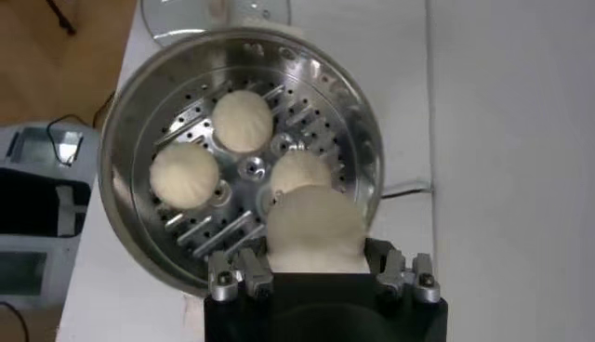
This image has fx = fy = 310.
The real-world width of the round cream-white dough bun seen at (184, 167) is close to 73 mm.
